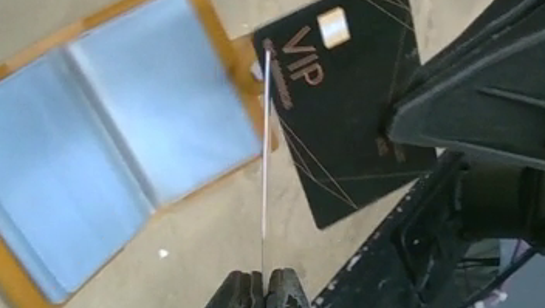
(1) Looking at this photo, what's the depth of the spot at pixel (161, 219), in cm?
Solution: 35.4 cm.
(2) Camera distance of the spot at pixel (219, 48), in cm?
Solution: 33.2 cm.
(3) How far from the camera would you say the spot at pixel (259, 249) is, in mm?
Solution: 402 mm.
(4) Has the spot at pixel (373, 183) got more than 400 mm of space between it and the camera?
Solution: No.
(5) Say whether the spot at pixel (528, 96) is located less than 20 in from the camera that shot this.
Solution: Yes.
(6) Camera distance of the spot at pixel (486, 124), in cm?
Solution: 24.4 cm.
